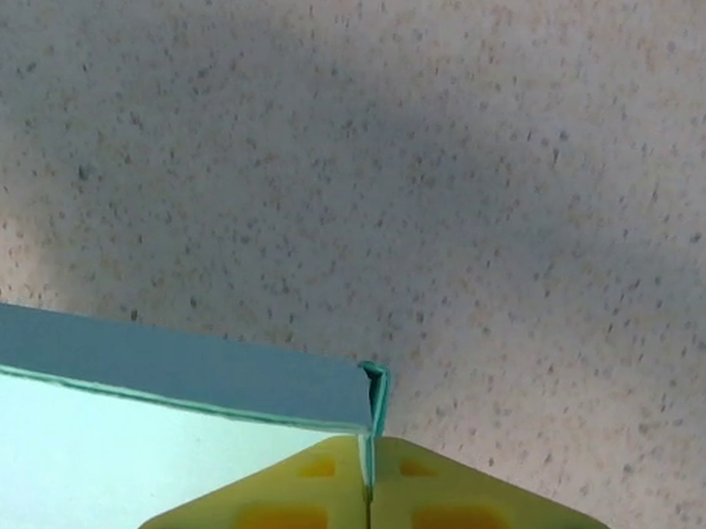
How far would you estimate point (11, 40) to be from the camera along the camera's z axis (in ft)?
0.96

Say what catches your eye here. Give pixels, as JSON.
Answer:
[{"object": "box", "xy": [98, 401]}]

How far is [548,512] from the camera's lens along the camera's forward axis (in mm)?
68

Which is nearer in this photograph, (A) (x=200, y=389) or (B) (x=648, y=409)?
(A) (x=200, y=389)

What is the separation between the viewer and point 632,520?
23.6 cm

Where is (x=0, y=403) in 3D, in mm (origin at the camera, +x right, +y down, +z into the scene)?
(-62, 24, 105)

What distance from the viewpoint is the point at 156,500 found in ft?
0.37

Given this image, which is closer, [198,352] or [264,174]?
[198,352]

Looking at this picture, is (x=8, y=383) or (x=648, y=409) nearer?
(x=8, y=383)

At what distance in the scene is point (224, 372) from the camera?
9.9 centimetres

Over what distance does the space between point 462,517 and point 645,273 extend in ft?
0.71

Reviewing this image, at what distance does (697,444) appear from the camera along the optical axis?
0.24m

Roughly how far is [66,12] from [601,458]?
0.32m

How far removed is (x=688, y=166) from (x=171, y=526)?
270 mm

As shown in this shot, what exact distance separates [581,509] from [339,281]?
135mm

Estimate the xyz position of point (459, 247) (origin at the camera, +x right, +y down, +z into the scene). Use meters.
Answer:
(0.047, -0.007, 0.261)

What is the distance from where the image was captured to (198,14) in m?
0.29

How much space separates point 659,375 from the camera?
9.70 inches
